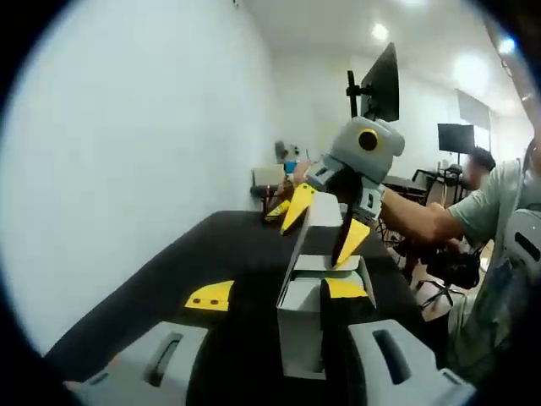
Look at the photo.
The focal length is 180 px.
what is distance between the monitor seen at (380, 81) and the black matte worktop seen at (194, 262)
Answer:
99 cm
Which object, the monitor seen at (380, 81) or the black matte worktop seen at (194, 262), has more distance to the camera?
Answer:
The monitor
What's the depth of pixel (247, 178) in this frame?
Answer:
125 cm
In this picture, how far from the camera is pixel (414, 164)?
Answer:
198 cm
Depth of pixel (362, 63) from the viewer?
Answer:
166 cm
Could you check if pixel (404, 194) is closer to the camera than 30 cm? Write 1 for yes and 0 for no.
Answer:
0
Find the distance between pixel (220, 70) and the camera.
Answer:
77 cm
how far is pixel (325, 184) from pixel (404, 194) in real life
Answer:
68 cm
